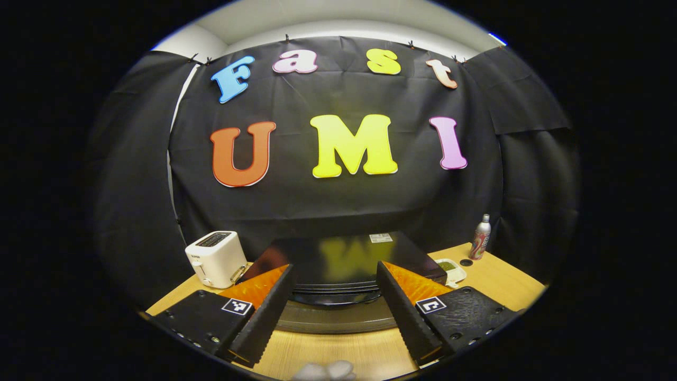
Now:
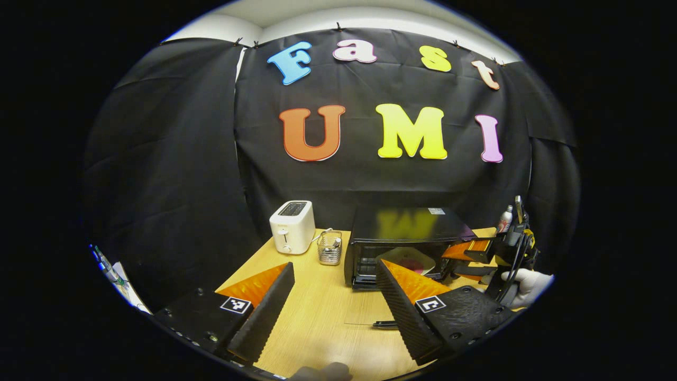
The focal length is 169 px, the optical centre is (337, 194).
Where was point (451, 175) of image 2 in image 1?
[406, 191]
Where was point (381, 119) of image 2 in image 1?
[316, 134]
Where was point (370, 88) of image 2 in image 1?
[305, 100]
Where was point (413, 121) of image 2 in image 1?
[354, 133]
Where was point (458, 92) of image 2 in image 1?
[408, 95]
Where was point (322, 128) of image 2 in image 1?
[251, 148]
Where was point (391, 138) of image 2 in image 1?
[327, 155]
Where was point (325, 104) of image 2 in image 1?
[256, 121]
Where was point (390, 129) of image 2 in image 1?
[326, 144]
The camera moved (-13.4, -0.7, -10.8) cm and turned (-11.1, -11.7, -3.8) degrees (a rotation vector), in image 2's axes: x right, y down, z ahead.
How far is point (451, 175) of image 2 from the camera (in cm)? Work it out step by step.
Match in image 1: (406, 191)
Lens distortion: too large to triangulate
Depth by eye ≈ 63.2 cm
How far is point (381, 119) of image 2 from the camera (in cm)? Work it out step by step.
Match in image 1: (316, 134)
Lens distortion: too large to triangulate
Depth by eye ≈ 62.9 cm
